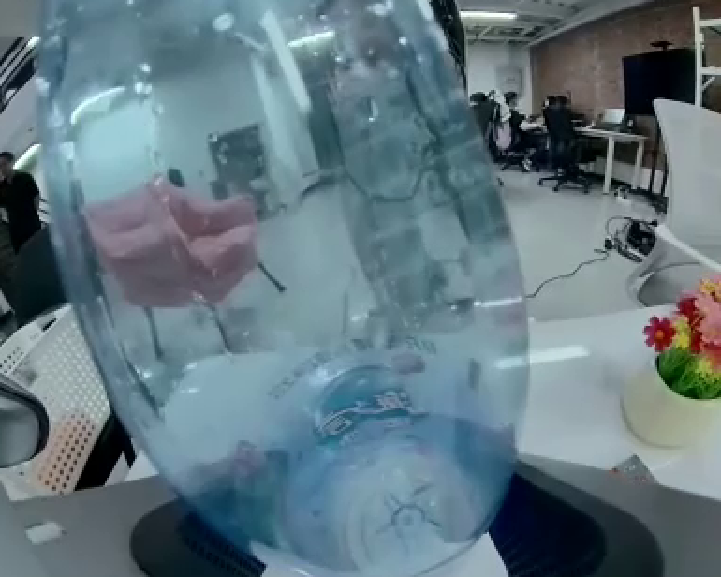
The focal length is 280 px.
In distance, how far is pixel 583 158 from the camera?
2.785m

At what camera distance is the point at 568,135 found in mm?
2719

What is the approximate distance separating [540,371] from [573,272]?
1363mm

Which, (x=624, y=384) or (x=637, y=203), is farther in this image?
(x=637, y=203)

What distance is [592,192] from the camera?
2738mm

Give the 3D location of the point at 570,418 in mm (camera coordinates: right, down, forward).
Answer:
(260, 159, 275)

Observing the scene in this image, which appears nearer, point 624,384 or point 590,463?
point 590,463

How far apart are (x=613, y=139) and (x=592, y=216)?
1.475m

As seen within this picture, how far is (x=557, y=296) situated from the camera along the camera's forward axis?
117.7 cm

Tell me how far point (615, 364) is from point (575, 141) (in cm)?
380.5

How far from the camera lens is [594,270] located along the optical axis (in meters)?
1.307

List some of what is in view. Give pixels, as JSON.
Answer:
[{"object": "clear plastic water bottle", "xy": [291, 201]}]

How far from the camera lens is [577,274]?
1312mm

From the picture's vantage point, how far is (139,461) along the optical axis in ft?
1.070

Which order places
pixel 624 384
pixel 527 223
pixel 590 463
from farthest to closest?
1. pixel 527 223
2. pixel 624 384
3. pixel 590 463

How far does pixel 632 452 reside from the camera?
210mm

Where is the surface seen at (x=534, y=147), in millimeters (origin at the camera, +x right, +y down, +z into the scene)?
(2898, -2477, 4099)

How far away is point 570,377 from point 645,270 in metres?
0.549
